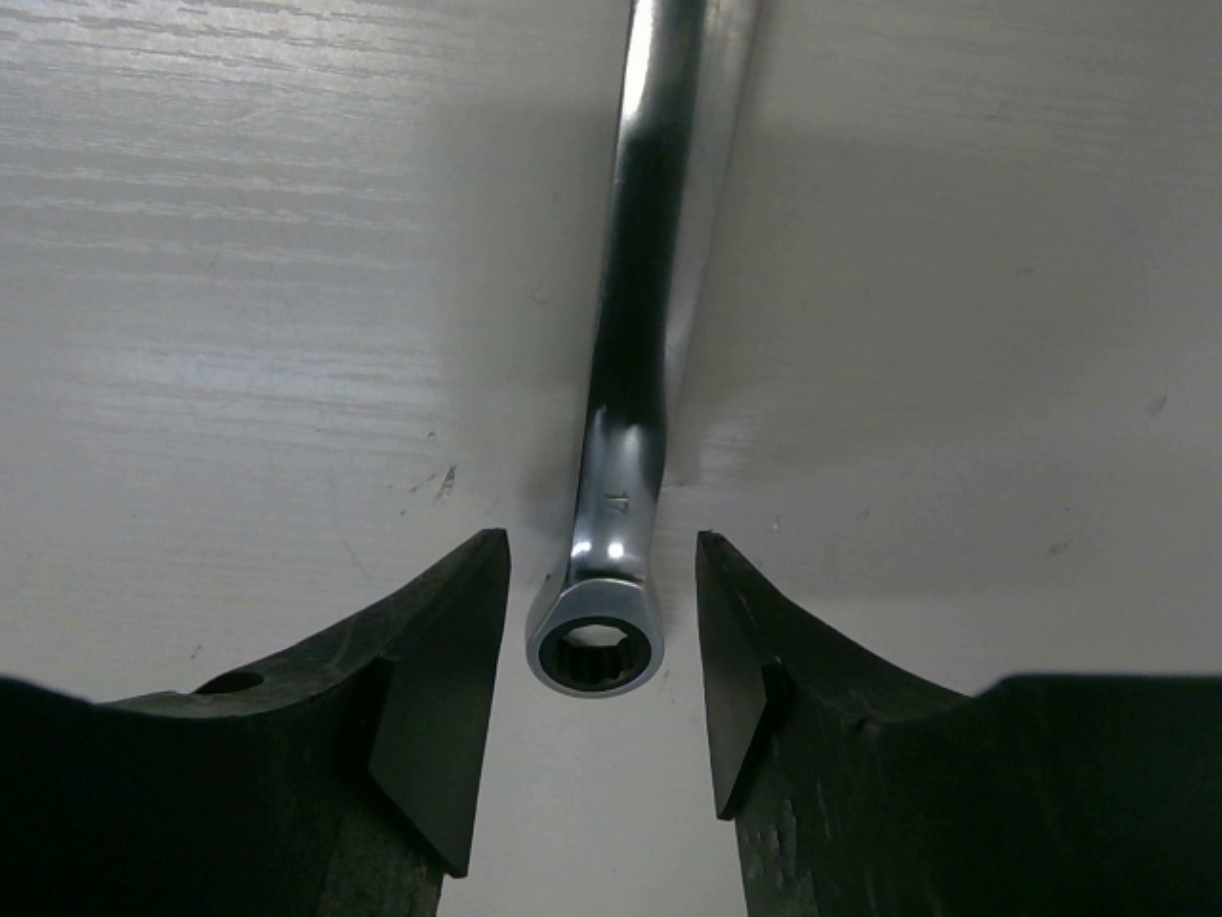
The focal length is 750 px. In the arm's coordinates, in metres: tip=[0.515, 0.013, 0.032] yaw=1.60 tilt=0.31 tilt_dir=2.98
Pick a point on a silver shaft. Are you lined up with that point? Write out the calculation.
Silver shaft: at (596, 629)
Going straight down, the gripper lands at: (597, 522)
Gap right in the image ≈ -0.001 m
Gap up in the image ≈ -0.030 m
Image right, in the arm's axes = (cos(yaw), sin(yaw)) = (cos(1.60), sin(1.60)) = (-0.029, 1.000)
Image up, in the arm's axes = (-sin(yaw), cos(yaw)) = (-1.000, -0.029)
Move = gap right * image right + gap up * image up = -0.001 * (-0.029, 1.000) + (-0.030) * (-1.000, -0.029) = (0.030, 0.000) m
Goal = tip + move = (0.515, 0.013) + (0.030, 0.000) = (0.545, 0.013) m
Length of the move = sqrt(0.030^2 + 0.000^2) = 0.030 m
Lined up (within 0.02 m)? 0.030 >= 0.02, so no
